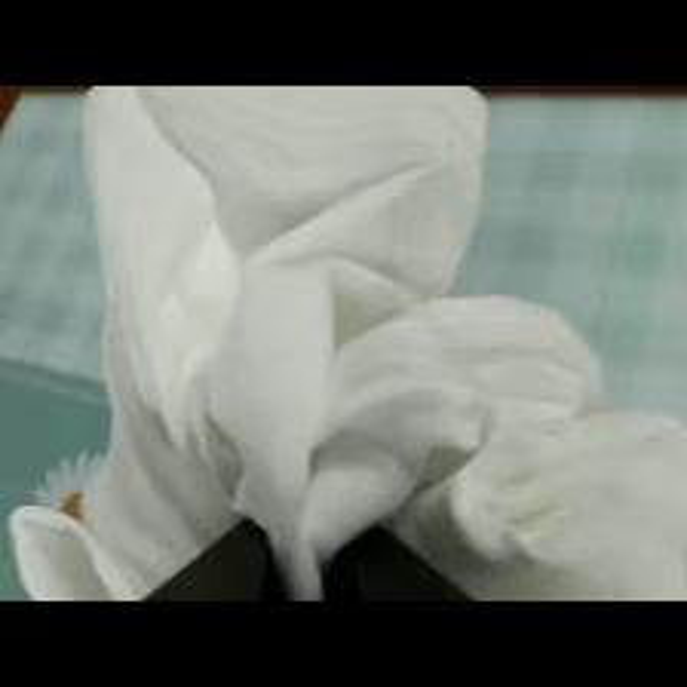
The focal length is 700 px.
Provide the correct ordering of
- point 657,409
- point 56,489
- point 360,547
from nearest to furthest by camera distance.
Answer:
point 360,547 → point 657,409 → point 56,489

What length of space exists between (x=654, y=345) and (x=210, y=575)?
1.529 ft

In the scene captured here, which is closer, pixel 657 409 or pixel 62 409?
pixel 657 409

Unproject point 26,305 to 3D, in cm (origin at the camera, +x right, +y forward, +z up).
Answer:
(-30.6, 79.0, 8.6)

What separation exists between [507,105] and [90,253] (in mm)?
456

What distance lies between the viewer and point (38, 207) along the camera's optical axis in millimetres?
842

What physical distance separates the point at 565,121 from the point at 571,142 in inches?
0.84

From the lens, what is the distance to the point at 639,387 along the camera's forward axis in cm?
50.3

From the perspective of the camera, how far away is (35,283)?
0.80 meters

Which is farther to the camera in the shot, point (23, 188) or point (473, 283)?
point (23, 188)

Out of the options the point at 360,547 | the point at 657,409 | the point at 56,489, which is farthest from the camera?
the point at 56,489

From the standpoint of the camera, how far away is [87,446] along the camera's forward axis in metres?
0.69

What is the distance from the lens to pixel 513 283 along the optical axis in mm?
575

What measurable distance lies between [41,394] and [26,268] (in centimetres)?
17.1

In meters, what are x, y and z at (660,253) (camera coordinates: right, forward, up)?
(0.278, 0.540, 0.099)

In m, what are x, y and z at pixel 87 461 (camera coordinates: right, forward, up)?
(-0.204, 0.679, -0.077)

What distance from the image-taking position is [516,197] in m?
0.61

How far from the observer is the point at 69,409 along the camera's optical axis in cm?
71.2

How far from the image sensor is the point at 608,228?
1.855 ft

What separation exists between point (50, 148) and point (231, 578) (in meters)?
0.85

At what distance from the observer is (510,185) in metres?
0.61
